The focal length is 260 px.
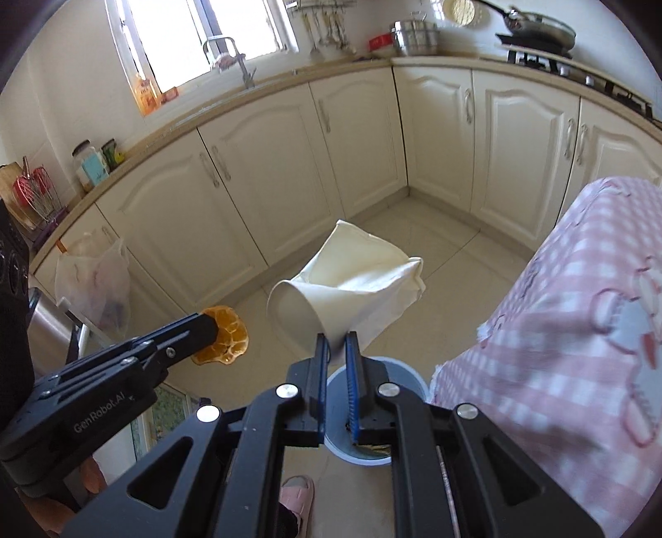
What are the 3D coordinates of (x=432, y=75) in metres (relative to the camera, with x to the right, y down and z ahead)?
(0.393, -0.801, 0.722)

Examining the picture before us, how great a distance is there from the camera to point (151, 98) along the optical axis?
79.6 centimetres

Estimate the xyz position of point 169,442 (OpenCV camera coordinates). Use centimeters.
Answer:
(-4.4, 4.5, 4.7)

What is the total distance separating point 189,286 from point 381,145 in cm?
105.5

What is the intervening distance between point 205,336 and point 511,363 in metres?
0.199

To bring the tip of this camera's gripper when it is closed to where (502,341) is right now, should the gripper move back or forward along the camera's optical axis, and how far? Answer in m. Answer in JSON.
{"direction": "forward", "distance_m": 0.026}

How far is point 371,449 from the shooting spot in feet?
1.898

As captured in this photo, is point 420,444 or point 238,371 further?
point 238,371

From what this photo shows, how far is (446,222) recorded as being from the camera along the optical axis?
1166mm

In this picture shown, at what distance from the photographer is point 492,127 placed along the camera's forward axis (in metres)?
0.677

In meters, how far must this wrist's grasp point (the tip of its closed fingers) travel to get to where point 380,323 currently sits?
0.028

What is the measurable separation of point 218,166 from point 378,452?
1008 millimetres

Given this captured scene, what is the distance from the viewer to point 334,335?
4.64 inches

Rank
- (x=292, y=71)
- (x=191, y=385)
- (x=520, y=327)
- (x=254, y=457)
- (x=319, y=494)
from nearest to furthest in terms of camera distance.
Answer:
1. (x=254, y=457)
2. (x=520, y=327)
3. (x=319, y=494)
4. (x=191, y=385)
5. (x=292, y=71)

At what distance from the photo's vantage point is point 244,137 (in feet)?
2.415

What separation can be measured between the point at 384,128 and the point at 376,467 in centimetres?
131.6

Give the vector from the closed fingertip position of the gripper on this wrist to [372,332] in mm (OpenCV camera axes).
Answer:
(20, -7, 5)

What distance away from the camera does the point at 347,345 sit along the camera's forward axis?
11.0 cm

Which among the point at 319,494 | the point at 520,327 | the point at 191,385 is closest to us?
the point at 520,327

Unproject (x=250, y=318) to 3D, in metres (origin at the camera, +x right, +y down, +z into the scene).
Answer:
(-0.355, 0.176, 1.046)

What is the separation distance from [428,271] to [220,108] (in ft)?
3.244

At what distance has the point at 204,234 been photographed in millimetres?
860

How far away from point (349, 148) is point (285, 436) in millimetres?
1111

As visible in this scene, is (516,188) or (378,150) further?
(378,150)

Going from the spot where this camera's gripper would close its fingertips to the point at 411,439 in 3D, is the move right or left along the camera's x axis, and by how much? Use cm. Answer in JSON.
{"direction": "right", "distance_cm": 2.0}

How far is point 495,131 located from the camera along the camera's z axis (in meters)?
0.680

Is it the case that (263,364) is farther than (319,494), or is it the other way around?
(263,364)
